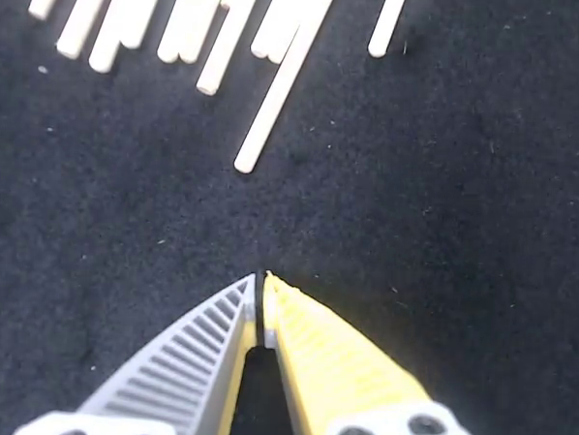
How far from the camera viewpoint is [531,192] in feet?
0.551

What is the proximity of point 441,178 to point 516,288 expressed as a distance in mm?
50

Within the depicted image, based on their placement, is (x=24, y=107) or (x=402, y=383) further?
(x=24, y=107)

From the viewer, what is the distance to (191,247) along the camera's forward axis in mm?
145

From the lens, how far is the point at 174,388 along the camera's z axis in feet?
0.286

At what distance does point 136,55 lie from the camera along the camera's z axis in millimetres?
146

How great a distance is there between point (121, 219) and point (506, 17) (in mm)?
160

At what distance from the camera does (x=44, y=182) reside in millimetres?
138

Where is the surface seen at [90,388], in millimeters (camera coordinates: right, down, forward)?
(-63, 54, 138)

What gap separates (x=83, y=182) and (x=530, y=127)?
16.2 centimetres

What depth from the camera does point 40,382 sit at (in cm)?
13.6

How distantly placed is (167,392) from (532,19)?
0.184 m

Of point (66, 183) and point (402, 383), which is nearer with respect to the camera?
point (402, 383)

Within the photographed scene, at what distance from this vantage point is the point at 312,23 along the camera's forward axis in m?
0.158

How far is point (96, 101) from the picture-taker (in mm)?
143

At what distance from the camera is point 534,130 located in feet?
0.557

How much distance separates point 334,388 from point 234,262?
0.224 ft

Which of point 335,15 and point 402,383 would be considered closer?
point 402,383

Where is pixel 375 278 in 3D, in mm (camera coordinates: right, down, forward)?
(30, 22, 156)

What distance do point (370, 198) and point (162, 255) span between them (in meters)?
0.074

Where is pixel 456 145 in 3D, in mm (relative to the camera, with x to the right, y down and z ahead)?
(62, -26, 164)
